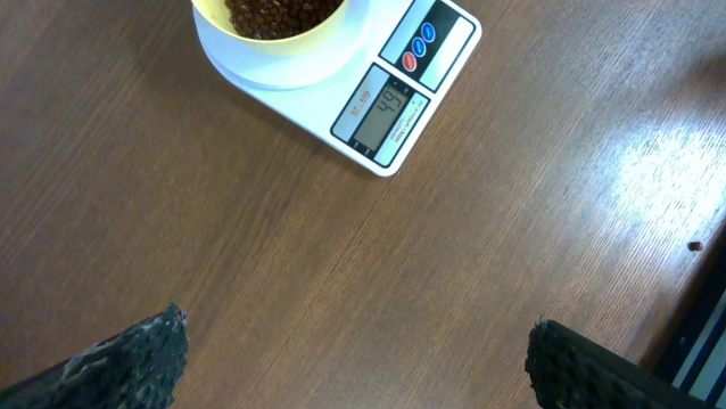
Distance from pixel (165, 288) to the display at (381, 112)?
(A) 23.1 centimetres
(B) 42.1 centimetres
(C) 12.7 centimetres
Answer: A
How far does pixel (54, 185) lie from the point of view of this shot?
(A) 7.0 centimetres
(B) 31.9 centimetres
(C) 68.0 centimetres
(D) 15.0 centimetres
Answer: B
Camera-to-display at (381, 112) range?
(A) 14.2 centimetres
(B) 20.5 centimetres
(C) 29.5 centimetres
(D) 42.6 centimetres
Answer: C
